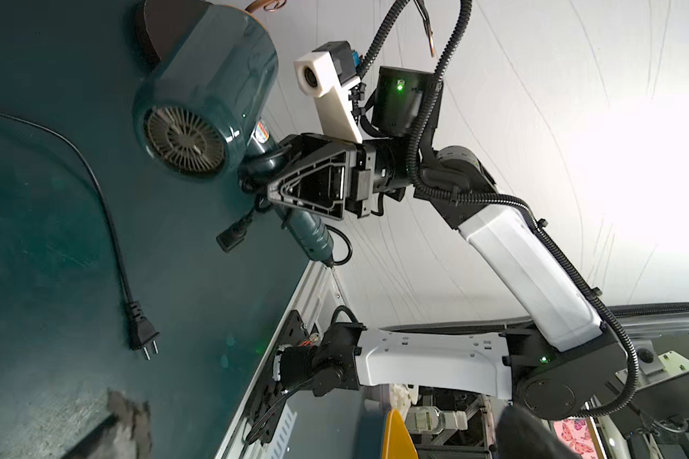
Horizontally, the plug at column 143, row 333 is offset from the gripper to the left.
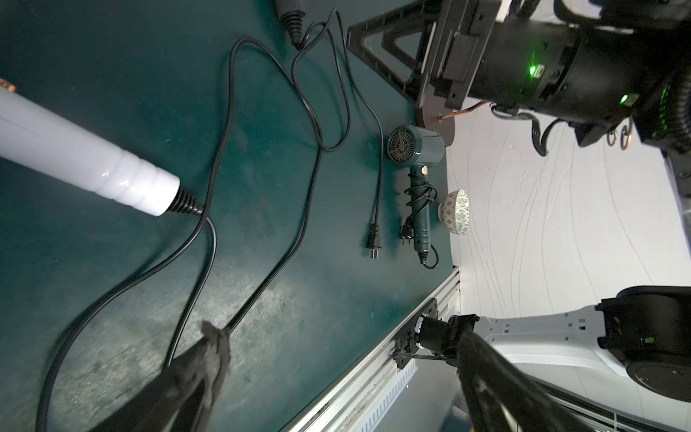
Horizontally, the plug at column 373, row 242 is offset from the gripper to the right.
